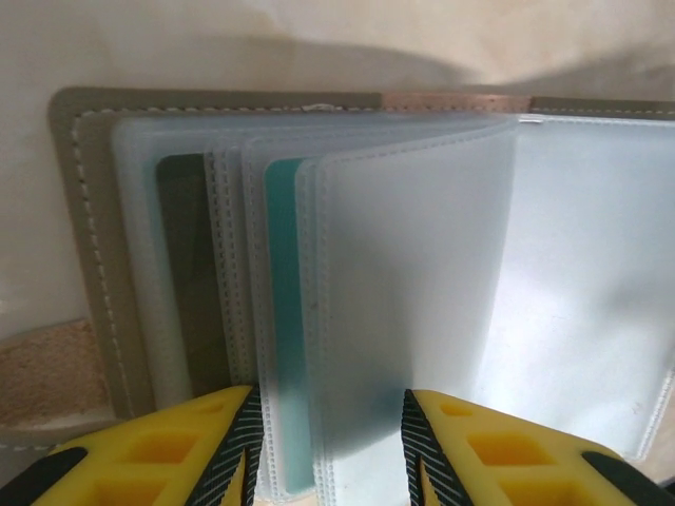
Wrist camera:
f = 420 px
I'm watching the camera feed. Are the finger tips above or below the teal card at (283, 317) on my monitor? In the photo, the finger tips are below the teal card at (283, 317).
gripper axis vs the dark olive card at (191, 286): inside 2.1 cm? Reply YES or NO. NO
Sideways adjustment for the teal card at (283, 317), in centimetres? Should be 1.0 cm to the left.
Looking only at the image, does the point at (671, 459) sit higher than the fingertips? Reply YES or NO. NO.
